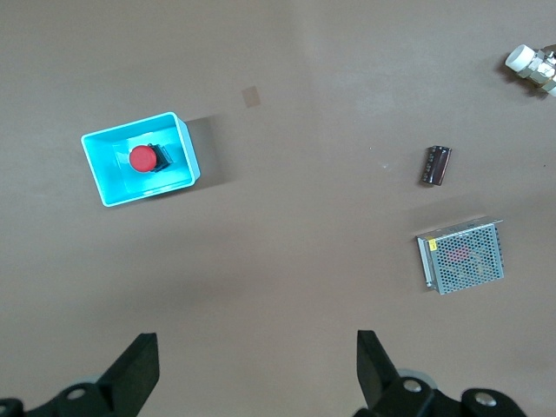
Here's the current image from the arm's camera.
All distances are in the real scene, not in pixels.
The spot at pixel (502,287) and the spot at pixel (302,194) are 0.40 m apart.
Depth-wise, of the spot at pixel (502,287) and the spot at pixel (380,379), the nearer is the spot at pixel (380,379).
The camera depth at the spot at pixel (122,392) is 0.12 m.
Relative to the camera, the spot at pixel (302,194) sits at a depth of 0.57 m.
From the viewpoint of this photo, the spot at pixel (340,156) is 0.56 m away.
